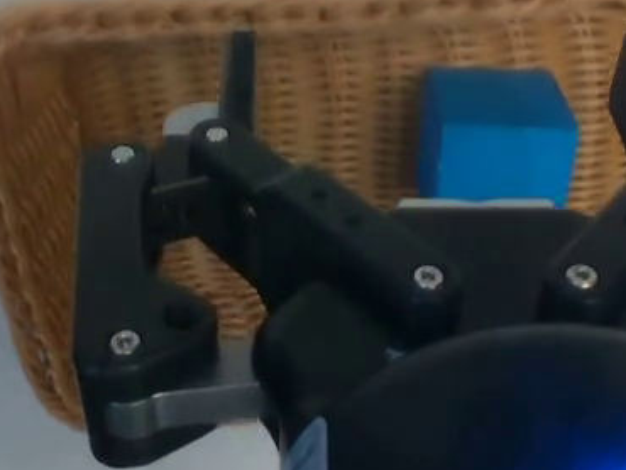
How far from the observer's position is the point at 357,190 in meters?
0.43

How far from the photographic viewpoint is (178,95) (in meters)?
0.40

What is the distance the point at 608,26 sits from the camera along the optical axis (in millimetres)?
396

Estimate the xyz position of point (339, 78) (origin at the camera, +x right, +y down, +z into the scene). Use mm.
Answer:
(10, -62, 402)

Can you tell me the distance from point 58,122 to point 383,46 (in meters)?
0.13

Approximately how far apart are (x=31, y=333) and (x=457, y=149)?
180 mm

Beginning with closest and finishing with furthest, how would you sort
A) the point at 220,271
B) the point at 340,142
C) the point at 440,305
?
the point at 440,305 < the point at 340,142 < the point at 220,271

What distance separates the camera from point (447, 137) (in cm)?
36.2

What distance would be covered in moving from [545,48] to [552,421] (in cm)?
30.9

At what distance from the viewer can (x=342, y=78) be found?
40.2 centimetres

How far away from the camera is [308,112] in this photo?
410 mm

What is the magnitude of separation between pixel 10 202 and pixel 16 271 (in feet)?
0.10

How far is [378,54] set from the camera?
15.65 inches

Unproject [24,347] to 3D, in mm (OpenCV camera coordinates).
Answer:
(-112, 44, 403)

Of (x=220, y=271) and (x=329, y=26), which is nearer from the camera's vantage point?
(x=329, y=26)

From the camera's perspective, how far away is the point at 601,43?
0.40 metres

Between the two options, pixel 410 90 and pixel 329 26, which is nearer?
pixel 329 26

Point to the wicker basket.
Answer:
[26,217]

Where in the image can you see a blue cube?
[498,132]
